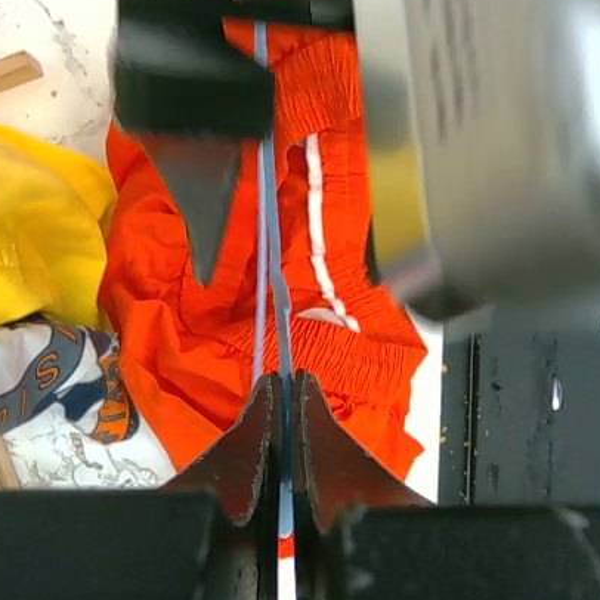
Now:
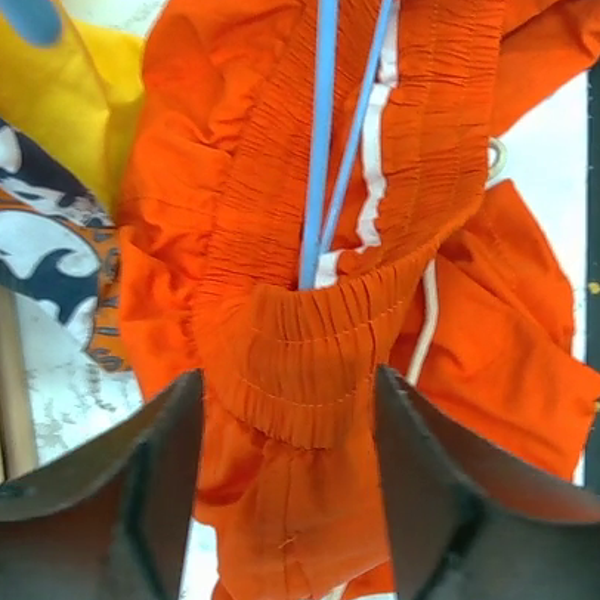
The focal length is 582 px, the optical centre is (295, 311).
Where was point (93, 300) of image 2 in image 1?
[102, 401]
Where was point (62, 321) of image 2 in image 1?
[70, 419]
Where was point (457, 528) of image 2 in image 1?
on the gripper
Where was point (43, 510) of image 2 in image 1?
on the gripper
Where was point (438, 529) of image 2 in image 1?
on the gripper
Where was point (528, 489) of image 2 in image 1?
on the gripper
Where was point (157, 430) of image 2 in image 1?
on the gripper
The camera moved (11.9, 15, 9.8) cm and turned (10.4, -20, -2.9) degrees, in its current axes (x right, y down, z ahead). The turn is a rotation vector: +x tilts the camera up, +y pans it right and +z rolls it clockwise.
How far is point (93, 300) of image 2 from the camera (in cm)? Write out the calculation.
Same point in image 1: (102, 401)
Lens distortion: small
With the camera's turn undone = (102, 401) rotated by (-10.4, 20, 2.9) degrees = (302, 502)
Shift in x = 302 - 93 = 209 px
Pixels from centre = 302 - 295 = 7 px
Depth = (focal length * move right - pixels from centre * move ahead) / shift = (582 * 11.9 - 7 * 9.8) / 209 = (6925.8 - 68.6) / 209 = 6857.2 / 209 = 32.8 cm
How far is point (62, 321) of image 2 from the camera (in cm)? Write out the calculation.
Same point in image 1: (70, 419)
Lens distortion: small
With the camera's turn undone = (70, 419) rotated by (-10.4, 20, 2.9) degrees = (271, 516)
Shift in x = 271 - 62 = 209 px
Pixels from centre = 271 - 295 = -24 px
Depth = (focal length * move right - pixels from centre * move ahead) / shift = (582 * 11.9 - (-24) * 9.8) / 209 = (6925.8 - (-235.2)) / 209 = 7161 / 209 = 34.3 cm
